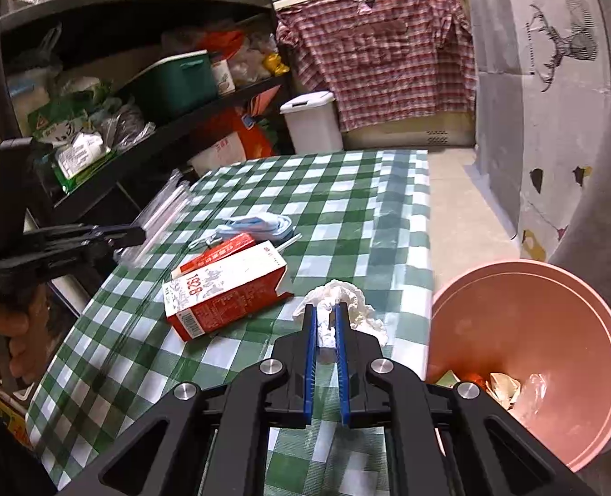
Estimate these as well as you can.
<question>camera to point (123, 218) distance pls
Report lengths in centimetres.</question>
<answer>57.2</answer>
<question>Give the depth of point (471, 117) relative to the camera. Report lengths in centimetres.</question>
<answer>99.7</answer>
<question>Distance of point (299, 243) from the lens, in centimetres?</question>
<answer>33.2</answer>
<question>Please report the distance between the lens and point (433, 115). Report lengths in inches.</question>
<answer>42.2</answer>
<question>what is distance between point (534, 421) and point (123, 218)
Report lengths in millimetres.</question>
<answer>887</answer>
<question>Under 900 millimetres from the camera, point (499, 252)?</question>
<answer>Yes.</answer>
